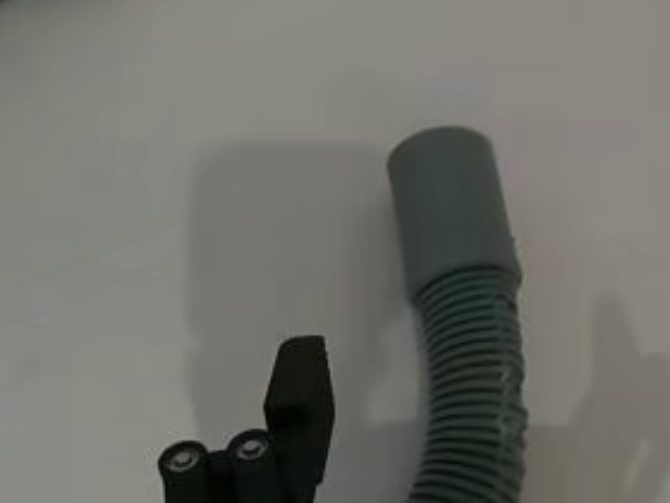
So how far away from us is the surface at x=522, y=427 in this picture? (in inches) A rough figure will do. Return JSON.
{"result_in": 8}
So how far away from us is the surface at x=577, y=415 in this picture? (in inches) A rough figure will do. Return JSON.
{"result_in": 9}
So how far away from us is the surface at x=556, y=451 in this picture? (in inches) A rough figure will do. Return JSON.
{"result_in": 9}
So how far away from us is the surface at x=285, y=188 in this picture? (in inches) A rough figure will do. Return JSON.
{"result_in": 10}
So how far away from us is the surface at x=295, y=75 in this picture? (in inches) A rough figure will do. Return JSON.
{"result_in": 10}
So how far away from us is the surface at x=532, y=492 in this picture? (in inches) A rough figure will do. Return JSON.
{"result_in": 9}
